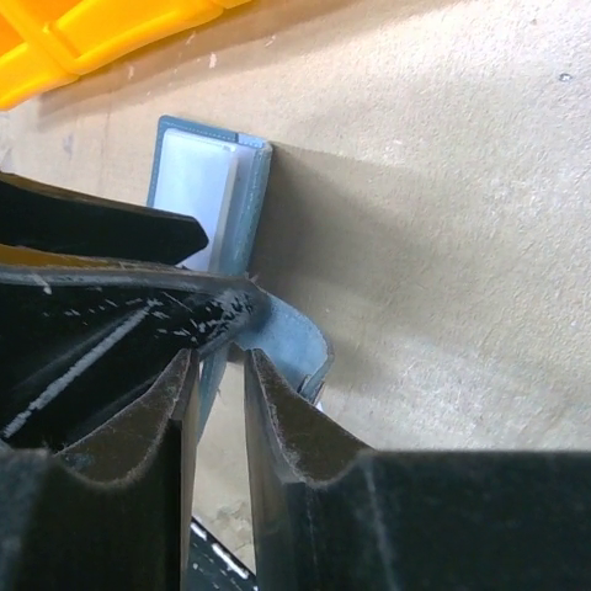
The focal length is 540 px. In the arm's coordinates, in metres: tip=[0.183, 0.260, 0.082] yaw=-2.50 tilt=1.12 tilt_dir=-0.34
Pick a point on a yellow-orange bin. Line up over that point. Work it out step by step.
Yellow-orange bin: pixel (8, 58)
Where the gripper would land: (370, 338)
Gap right in the image: about -0.215 m
Gap up in the image: about 0.152 m
Image right, in the arm's axes = (cos(yaw), sin(yaw)) = (cos(-2.50), sin(-2.50)) = (-0.801, -0.598)
Image up, in the arm's axes = (-sin(yaw), cos(yaw)) = (0.598, -0.801)
Move = gap right * image right + gap up * image up = -0.215 * (-0.801, -0.598) + 0.152 * (0.598, -0.801) = (0.263, 0.007) m
Goal = tip + move = (0.183, 0.260) + (0.263, 0.007) = (0.446, 0.267) m
Distance to move = sqrt(0.263^2 + 0.007^2) = 0.263 m
Lined up to begin with (within 0.02 m)? 0.263 >= 0.02, so no
